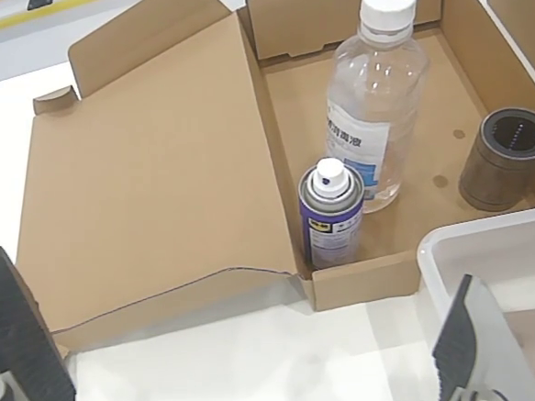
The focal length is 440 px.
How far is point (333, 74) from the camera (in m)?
0.286
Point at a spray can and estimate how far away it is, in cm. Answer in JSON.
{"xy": [329, 189], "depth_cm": 28.2}
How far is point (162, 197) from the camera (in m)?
0.386
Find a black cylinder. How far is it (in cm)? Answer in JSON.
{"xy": [517, 139], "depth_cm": 33.2}
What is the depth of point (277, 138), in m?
0.427
